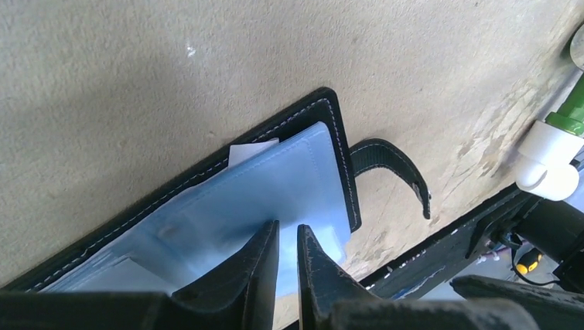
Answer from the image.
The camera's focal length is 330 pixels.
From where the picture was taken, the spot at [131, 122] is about 10 centimetres away.
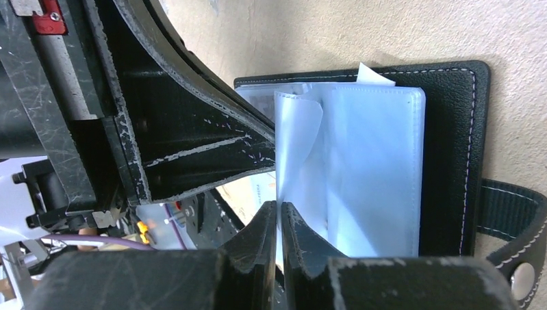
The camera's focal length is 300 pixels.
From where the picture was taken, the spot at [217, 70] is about 24 centimetres away.
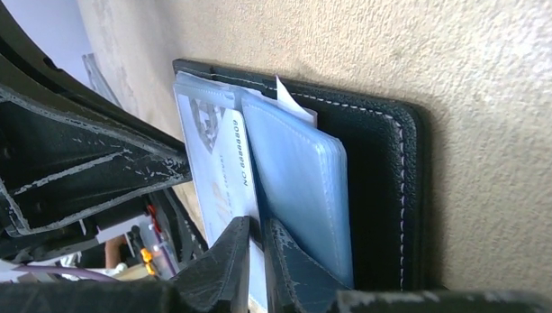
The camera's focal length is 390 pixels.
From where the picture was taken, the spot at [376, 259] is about 10 centimetres away.
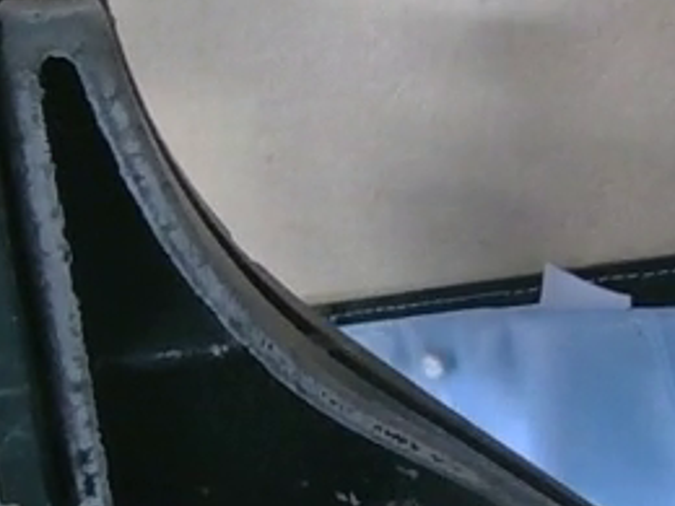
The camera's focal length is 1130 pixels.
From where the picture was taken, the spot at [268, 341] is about 13 centimetres away.
